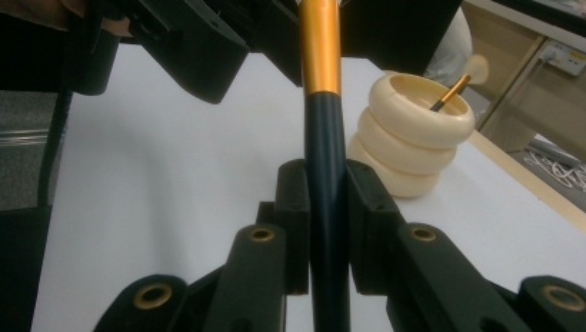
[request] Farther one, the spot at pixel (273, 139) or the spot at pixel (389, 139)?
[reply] spot at pixel (273, 139)
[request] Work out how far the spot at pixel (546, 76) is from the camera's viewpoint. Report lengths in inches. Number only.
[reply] 51.3
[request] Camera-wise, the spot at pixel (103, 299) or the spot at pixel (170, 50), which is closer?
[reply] spot at pixel (170, 50)
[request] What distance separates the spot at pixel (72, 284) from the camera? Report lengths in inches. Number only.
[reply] 7.6
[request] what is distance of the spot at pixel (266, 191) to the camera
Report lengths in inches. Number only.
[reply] 11.4
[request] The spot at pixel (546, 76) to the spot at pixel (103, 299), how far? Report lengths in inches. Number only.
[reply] 66.8
